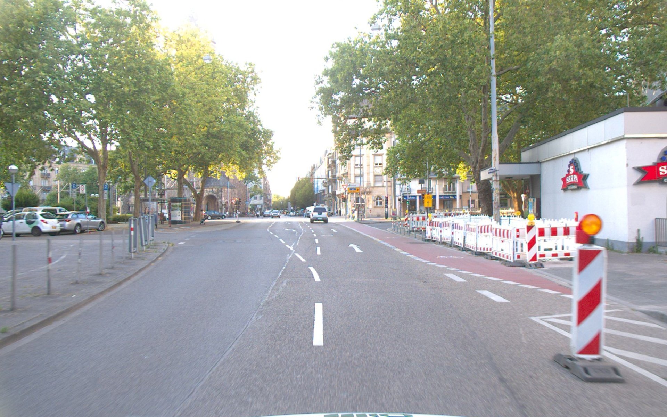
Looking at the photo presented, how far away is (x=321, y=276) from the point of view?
43.4 feet

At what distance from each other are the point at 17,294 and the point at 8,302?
914mm

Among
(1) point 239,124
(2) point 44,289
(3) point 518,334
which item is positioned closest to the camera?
(3) point 518,334

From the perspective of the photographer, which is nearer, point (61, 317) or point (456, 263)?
point (61, 317)

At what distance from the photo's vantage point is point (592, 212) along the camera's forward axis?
2104 cm

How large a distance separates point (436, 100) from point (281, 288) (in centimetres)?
1619

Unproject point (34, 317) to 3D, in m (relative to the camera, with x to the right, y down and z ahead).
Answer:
(-4.26, 1.49, 7.87)

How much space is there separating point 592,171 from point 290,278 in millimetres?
13632

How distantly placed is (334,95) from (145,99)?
1413 centimetres

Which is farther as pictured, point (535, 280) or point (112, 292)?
point (535, 280)

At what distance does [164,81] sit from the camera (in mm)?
41622

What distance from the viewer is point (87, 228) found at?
38994 millimetres

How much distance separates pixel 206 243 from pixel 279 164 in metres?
52.4

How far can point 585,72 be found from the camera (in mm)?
22818

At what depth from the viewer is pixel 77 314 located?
335 inches

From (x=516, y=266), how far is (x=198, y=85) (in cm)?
4642

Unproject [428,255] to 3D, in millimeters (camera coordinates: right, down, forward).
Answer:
(3123, 1685, 19504)

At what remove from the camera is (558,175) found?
24.7 meters

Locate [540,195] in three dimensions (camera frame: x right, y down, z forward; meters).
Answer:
(9.81, -0.43, 27.38)

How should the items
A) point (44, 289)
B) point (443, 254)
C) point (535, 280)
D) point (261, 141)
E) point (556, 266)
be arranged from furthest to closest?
point (261, 141) → point (443, 254) → point (556, 266) → point (535, 280) → point (44, 289)

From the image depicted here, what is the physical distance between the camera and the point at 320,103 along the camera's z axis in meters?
38.5

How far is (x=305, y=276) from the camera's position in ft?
43.7

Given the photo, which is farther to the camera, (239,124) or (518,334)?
(239,124)
